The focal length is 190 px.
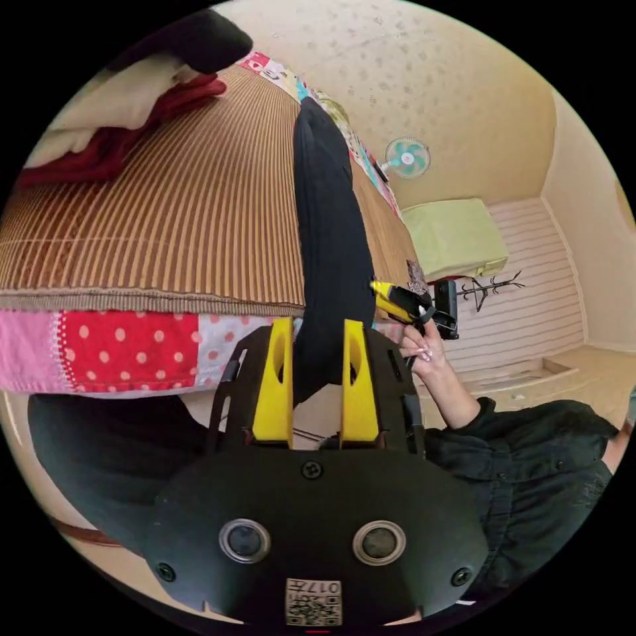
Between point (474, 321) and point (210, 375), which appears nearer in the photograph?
point (210, 375)

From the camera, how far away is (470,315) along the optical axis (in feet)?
6.63

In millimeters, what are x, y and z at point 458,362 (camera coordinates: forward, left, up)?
(2182, -1915, -517)

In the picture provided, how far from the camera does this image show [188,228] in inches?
4.70

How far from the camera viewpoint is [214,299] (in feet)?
0.43

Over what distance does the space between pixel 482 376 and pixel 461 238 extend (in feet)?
5.91

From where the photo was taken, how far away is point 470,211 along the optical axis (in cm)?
156.2

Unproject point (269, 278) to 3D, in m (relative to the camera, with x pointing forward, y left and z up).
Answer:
(0.181, 0.053, 0.047)

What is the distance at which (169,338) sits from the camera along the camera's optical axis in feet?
0.36

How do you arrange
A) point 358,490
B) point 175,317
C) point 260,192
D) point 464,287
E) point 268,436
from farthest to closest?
1. point 464,287
2. point 260,192
3. point 175,317
4. point 268,436
5. point 358,490

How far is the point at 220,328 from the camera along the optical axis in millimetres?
142

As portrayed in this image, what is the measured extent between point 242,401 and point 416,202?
2.62 meters

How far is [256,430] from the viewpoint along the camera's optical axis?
0.201ft

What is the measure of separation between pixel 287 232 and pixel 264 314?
11.7 centimetres

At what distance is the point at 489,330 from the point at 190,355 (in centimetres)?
289.4

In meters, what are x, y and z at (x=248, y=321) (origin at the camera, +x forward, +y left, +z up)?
(0.160, 0.066, 0.003)

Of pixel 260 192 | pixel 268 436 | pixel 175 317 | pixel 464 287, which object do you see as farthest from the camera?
pixel 464 287

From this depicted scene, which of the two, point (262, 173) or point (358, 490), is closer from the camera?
point (358, 490)

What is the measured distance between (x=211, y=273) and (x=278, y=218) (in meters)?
0.12

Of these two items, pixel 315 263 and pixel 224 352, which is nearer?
pixel 224 352

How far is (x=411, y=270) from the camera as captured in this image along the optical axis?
3.089 ft

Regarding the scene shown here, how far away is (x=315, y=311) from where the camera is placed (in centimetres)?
22.5

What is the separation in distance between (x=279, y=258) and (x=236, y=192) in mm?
91
